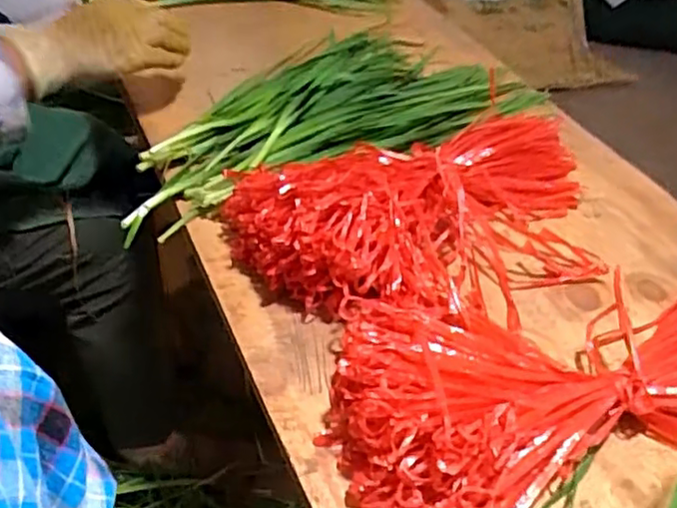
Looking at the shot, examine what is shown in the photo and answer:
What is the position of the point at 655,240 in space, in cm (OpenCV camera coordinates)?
(29.1, -1.1, 63.0)

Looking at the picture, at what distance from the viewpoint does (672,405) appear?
0.45 metres

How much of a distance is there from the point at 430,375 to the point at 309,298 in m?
0.13

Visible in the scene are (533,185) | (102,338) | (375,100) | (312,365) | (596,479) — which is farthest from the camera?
(102,338)

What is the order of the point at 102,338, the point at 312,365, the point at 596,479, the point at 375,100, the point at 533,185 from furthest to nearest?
the point at 102,338 > the point at 375,100 > the point at 533,185 > the point at 312,365 > the point at 596,479

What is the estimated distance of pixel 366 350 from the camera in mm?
423

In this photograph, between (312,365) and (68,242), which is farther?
(68,242)

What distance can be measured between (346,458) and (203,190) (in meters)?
0.29

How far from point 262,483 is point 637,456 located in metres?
0.72

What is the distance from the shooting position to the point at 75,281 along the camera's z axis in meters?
0.81

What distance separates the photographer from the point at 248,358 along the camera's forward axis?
1.596ft

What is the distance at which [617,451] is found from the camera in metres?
0.45

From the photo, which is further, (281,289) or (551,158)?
(551,158)

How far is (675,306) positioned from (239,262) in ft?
1.19

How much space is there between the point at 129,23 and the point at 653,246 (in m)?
0.53

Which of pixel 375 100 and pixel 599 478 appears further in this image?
pixel 375 100

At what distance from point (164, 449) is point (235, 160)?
53.2 cm

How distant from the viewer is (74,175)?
3.043 ft

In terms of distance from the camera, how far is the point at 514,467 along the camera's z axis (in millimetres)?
400

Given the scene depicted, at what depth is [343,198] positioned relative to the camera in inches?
20.87

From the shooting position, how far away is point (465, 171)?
632 mm

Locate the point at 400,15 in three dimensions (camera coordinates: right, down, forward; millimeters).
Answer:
(88, -339, 1003)

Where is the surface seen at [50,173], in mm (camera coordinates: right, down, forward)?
(-404, -112, 922)
